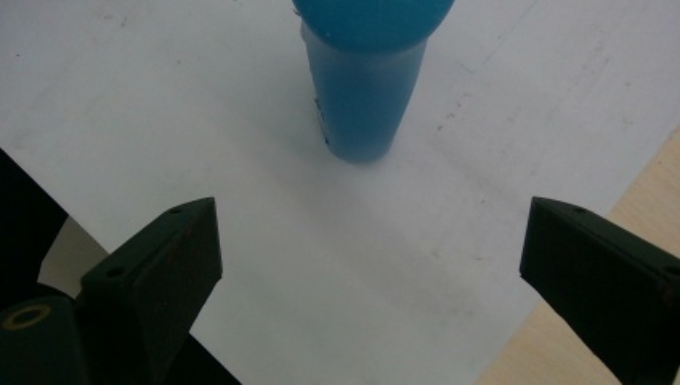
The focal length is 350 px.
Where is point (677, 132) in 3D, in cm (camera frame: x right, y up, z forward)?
(22.8, 4.0, 23.4)

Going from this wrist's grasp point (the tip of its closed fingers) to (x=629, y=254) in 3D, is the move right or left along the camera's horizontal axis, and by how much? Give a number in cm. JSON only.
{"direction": "right", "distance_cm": 4.7}

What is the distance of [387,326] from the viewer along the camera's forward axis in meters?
0.22

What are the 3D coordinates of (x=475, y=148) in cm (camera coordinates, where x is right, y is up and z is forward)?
(9.0, 2.9, 23.0)

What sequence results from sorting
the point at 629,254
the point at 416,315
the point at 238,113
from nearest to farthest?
the point at 629,254
the point at 416,315
the point at 238,113

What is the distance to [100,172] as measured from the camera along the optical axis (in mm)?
238

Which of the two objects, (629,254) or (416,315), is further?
(416,315)

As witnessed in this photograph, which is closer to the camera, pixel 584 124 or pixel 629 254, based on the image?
pixel 629 254

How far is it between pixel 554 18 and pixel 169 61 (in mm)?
272

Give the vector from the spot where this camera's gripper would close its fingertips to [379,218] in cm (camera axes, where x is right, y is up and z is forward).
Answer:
(1.7, -1.1, 11.4)

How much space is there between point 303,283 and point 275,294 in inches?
0.78

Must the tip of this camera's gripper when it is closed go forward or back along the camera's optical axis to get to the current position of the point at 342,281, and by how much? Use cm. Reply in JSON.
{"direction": "forward", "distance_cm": 11.0}

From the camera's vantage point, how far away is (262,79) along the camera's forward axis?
242mm

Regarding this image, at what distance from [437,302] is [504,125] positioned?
124mm

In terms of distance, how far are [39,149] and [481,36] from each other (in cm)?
31.9

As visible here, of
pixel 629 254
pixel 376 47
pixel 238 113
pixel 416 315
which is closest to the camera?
pixel 629 254

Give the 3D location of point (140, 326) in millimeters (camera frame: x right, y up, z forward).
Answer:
(-35, -24, 62)

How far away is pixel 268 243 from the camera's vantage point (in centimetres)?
22.8

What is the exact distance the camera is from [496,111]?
23.3 cm

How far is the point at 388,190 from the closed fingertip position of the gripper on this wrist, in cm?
11.9

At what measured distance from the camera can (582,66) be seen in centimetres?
23.5

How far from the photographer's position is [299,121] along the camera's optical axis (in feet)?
0.78

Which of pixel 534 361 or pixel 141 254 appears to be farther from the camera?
pixel 534 361

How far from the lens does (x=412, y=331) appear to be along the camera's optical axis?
21.7 centimetres

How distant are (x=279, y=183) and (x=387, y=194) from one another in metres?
0.07

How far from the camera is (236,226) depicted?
9.05 inches
